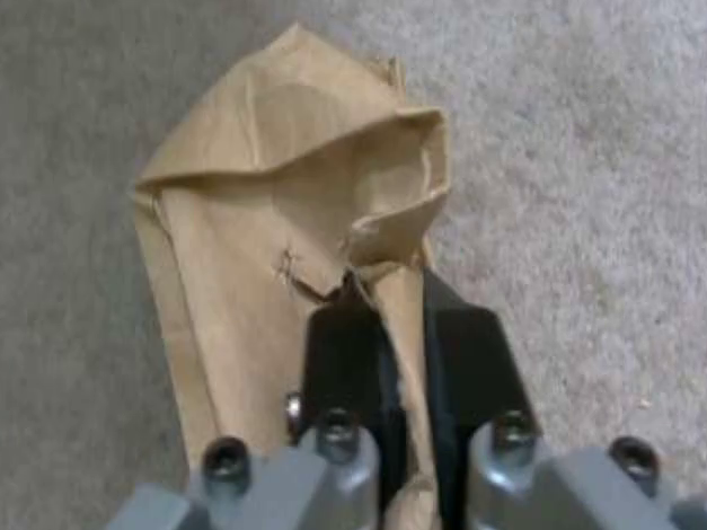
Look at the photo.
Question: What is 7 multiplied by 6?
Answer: Seven multiplied by six is 42.

Question: What's the distance from my viewpoint to the brown paper bag scrap at (284, 199)?
Answer: 14.2 cm

Question: If I'm looking through this camera, how far away is the point at (477, 424)?
Answer: 9.6 cm

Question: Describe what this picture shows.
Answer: A gripper with two black fingers is pinching a crumpled, torn piece of brown paper above a speckled grey surface.

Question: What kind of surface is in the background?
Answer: A speckled grey surface, like carpet

